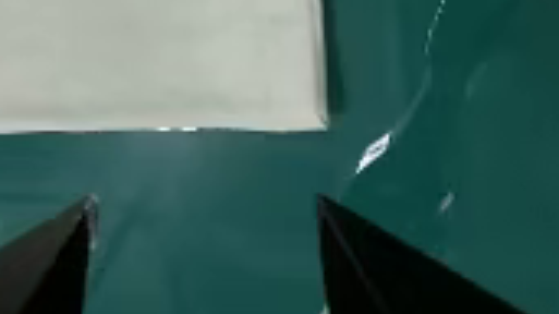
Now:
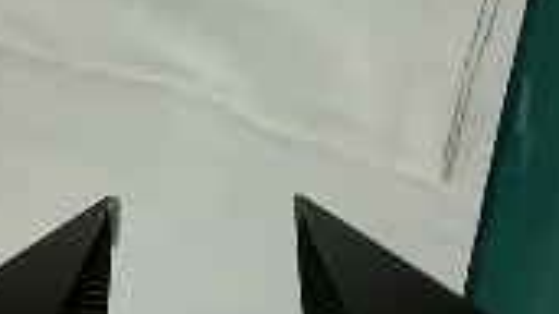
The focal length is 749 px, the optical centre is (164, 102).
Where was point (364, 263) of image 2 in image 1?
on the gripper
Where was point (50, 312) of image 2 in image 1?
on the gripper
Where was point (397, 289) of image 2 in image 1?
on the gripper
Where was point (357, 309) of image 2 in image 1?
on the gripper
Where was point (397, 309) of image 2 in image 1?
on the gripper
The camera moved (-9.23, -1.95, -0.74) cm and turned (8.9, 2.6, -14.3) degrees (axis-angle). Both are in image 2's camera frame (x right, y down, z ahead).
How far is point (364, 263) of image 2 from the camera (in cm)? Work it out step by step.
In image 1: it moves with the camera, so can't triangulate
Estimated depth ≈ 12.7 cm
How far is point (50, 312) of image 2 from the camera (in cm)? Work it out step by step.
In image 1: it moves with the camera, so can't triangulate
Estimated depth ≈ 11.9 cm
